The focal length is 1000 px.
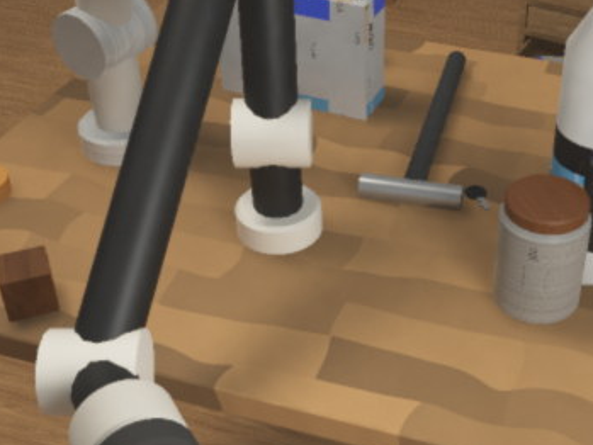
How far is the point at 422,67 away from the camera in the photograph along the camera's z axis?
130.6 cm

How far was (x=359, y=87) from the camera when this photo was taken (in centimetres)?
117.9

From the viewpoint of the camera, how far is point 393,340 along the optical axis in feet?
2.949

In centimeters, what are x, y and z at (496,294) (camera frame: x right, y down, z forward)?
(18.7, 6.7, 91.5)

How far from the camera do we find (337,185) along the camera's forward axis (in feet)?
3.600

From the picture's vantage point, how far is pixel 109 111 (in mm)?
1123

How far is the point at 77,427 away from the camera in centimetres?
69.3

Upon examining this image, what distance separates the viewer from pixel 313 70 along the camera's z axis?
1.196 m

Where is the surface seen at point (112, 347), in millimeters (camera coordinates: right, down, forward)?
(-134, 92, 756)

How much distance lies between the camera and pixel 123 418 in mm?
670

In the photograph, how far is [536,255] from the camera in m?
0.851

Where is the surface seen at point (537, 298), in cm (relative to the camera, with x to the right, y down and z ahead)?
(21.7, 6.8, 87.8)
